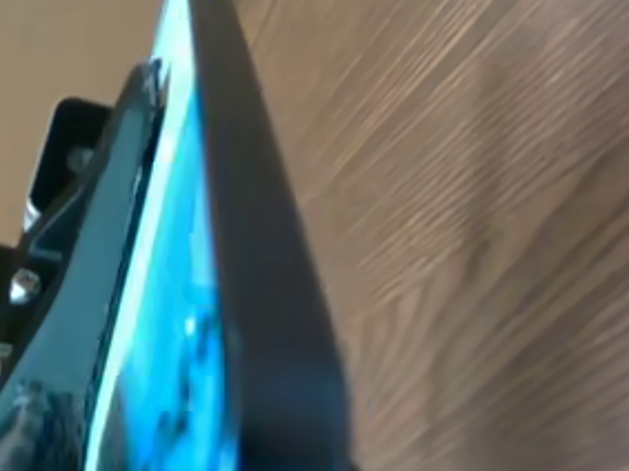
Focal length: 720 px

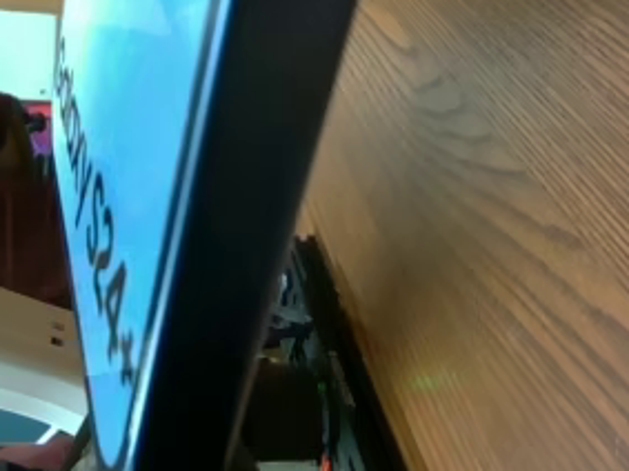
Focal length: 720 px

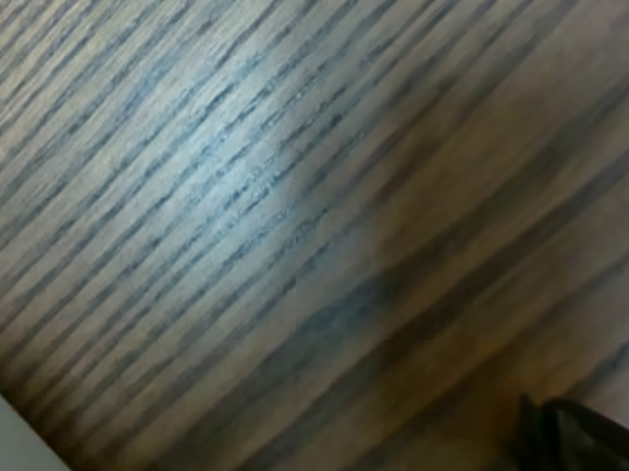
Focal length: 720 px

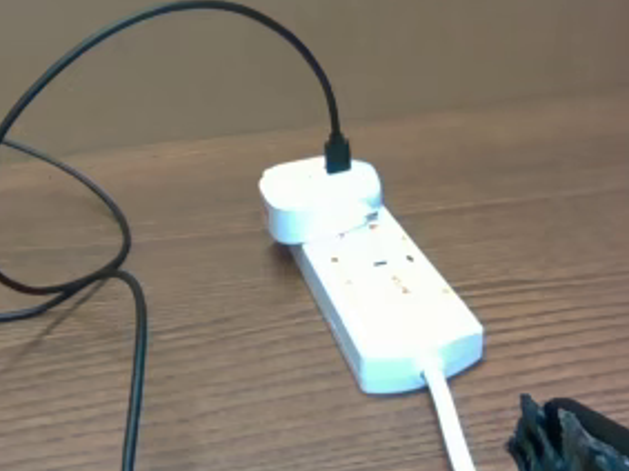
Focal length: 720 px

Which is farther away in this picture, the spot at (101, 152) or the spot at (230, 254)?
The spot at (101, 152).
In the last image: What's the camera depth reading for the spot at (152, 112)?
~606 mm.
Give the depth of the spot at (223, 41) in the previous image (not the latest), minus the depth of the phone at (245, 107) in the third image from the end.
66 mm.
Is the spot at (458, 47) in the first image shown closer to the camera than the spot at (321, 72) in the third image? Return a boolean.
False
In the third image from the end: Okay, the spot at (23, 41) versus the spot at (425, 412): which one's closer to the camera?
The spot at (425, 412).
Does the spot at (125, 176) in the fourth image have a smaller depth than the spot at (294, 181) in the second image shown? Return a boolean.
False
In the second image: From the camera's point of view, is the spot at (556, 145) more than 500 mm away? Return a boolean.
False
